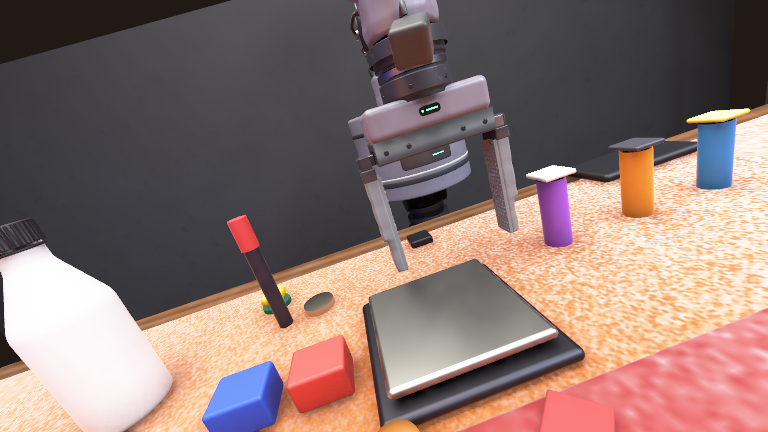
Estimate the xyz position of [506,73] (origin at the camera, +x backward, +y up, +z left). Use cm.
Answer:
(-158.0, 77.3, -66.4)

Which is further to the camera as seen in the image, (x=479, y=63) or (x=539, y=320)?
(x=479, y=63)

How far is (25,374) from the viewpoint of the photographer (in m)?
0.41

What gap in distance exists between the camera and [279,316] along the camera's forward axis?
322 mm

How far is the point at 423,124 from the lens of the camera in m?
0.25

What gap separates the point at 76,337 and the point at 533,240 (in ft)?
1.43

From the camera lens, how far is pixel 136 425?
9.98 inches

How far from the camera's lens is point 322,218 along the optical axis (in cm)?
163.0

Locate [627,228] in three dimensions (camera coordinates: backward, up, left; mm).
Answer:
(-311, -13, -260)

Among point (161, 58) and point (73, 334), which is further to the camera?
point (161, 58)

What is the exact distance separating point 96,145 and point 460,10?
1875 millimetres

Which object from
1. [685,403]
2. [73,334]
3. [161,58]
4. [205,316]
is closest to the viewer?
[685,403]

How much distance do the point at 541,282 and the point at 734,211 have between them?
20.7cm

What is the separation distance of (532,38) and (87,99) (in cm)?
218.7

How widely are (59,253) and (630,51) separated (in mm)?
3242

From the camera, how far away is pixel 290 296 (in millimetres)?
393

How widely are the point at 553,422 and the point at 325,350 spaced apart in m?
0.15

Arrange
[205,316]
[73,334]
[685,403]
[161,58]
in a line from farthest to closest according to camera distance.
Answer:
[161,58]
[205,316]
[73,334]
[685,403]

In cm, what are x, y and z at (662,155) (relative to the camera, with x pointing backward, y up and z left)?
(-43.4, 9.0, -41.5)

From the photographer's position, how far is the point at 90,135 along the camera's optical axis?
4.452 ft

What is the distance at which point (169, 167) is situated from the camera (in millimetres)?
1443

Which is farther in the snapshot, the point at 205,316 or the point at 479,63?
the point at 479,63

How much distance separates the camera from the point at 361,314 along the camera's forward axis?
0.31 metres
